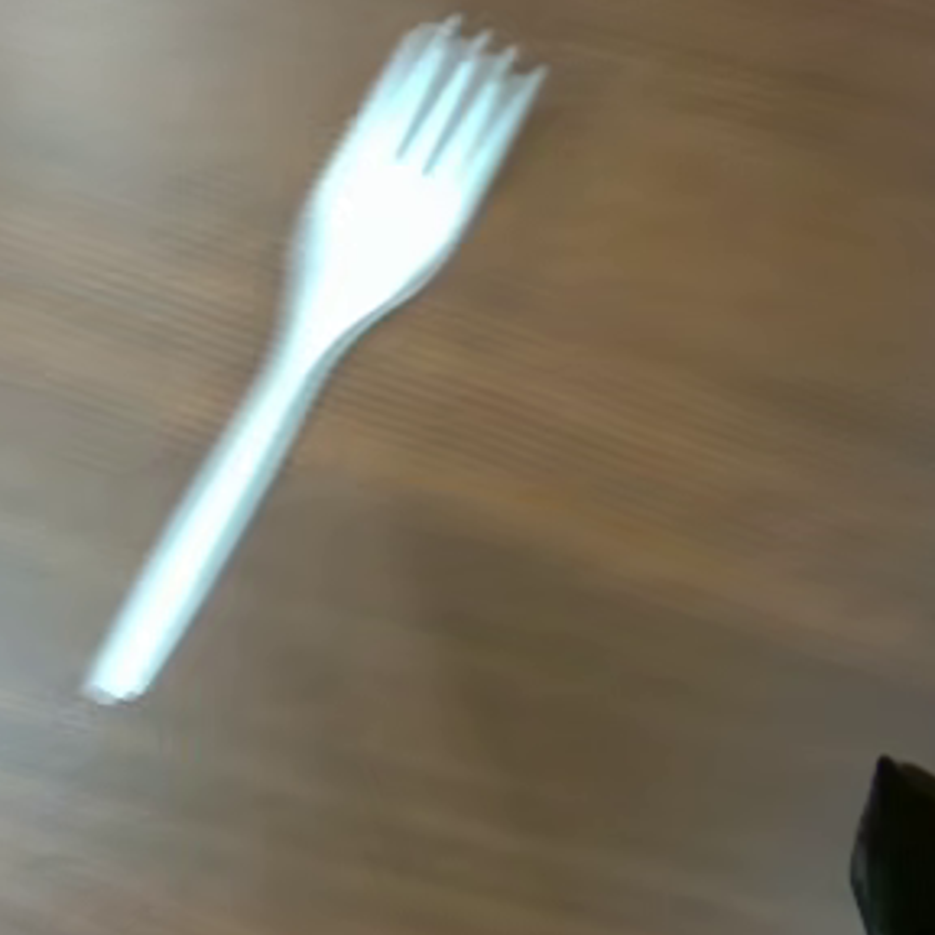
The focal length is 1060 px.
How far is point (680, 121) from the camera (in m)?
0.22
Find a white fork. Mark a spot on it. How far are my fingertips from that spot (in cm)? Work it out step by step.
Where the fingertips would meet: at (347, 814), depth ≈ 9.5 cm
White fork: at (417, 157), depth ≈ 22.2 cm
Ahead = object depth - fingertip depth = 22.2 - 9.5 = 12.7 cm
Right of the fingertips ≈ 1.3 cm
Down from the fingertips ≈ -9.3 cm
Total distance = sqrt(ahead^2 + right^2 + down^2) = sqrt(12.7^2 + 1.3^2 + (-9.3)^2) = 15.8 cm
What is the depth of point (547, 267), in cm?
22.6
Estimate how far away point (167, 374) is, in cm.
24.1
